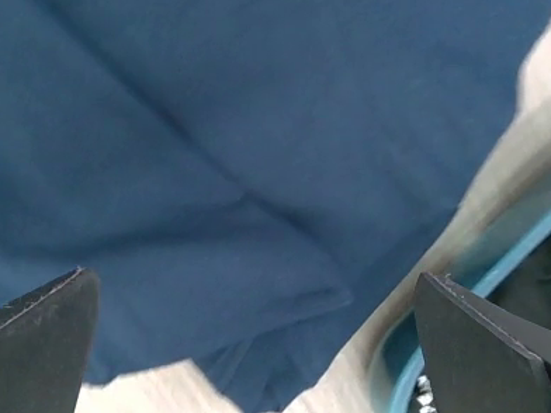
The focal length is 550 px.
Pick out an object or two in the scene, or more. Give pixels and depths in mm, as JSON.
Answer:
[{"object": "light-blue bin", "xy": [399, 402], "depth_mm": 311}]

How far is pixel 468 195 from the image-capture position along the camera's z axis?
40.0 centimetres

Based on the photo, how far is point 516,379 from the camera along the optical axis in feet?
0.297

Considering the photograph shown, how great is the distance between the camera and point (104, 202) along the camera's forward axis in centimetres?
28.9

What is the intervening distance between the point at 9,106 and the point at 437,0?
10.47 inches

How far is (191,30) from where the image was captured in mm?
304

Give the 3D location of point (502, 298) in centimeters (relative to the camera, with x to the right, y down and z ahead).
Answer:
(14.7, 6.0, 35.8)

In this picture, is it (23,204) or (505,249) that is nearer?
(23,204)

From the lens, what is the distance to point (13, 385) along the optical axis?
3.87 inches

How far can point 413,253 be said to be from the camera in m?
0.381

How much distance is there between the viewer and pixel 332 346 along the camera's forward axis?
1.217 feet

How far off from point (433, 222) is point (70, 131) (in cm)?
24.1

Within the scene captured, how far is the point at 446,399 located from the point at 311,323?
0.786ft

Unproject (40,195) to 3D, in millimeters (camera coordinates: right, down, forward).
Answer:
(-118, -5, 273)

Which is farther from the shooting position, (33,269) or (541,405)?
(33,269)

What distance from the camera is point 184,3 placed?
301mm

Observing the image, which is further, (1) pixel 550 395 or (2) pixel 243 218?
(2) pixel 243 218

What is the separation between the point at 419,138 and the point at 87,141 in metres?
0.209
